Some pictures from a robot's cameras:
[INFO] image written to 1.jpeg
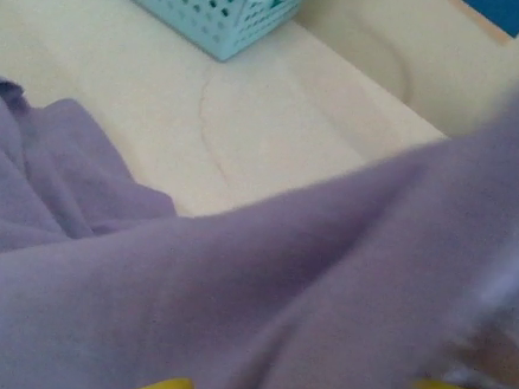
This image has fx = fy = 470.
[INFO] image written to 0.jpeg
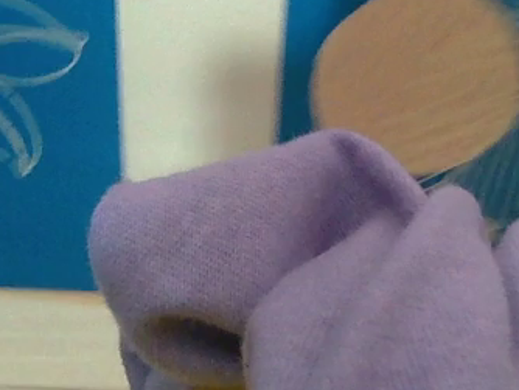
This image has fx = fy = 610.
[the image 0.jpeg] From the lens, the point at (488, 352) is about 6 centimeters away.
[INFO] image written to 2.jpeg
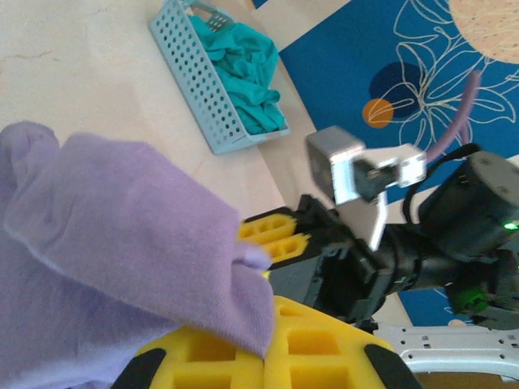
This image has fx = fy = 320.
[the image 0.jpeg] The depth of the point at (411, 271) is 7 centimeters.
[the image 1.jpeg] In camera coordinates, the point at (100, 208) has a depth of 31 centimeters.
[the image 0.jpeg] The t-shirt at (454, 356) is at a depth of 6 centimeters.
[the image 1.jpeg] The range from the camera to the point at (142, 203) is 32 centimeters.
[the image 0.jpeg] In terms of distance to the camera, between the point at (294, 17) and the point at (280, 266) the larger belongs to the point at (294, 17).
